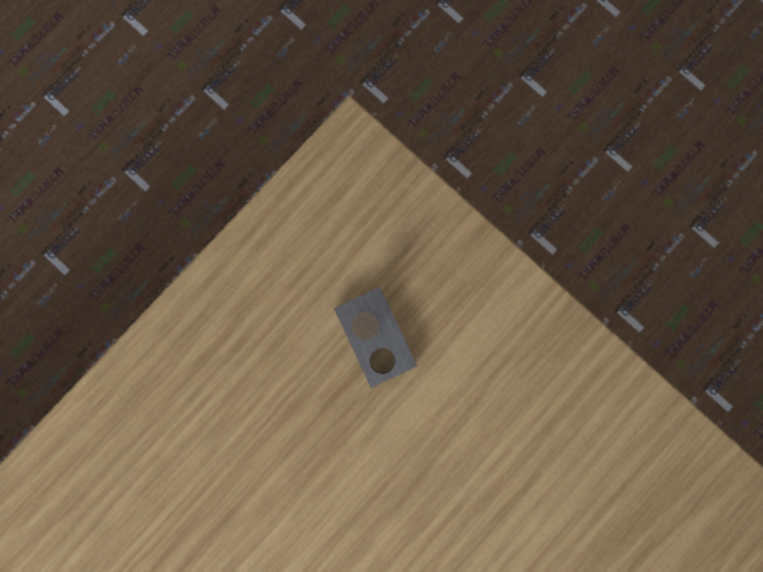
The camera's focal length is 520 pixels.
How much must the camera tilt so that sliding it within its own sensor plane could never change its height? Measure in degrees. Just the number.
4
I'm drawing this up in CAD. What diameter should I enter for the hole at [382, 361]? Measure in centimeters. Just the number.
2.3
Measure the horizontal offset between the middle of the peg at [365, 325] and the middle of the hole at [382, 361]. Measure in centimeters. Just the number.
3.5
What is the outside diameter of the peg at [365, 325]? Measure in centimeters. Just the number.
2.3
